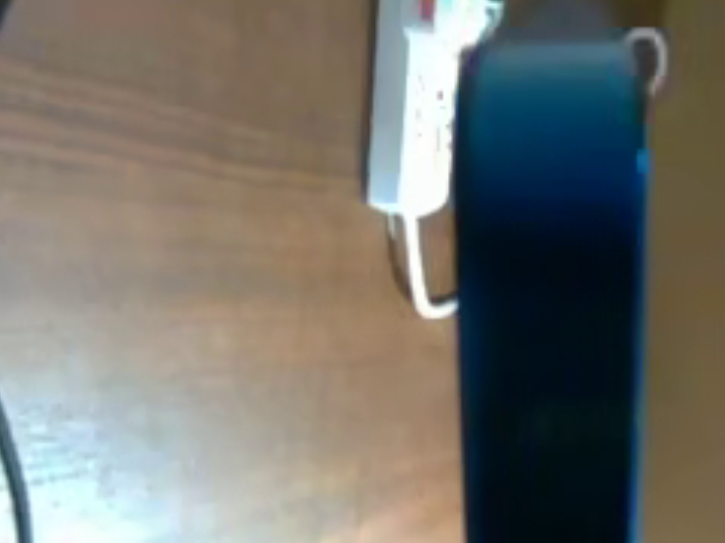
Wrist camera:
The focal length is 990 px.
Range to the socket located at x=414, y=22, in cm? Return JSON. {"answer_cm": 56.3}
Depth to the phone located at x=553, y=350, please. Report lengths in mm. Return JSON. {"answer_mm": 56}
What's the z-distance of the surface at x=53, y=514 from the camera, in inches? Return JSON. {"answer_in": 18.1}
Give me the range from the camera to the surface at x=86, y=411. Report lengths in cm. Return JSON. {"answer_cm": 46.8}
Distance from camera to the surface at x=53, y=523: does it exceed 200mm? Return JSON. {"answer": true}
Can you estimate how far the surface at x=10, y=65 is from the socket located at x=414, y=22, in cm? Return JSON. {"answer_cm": 22.6}
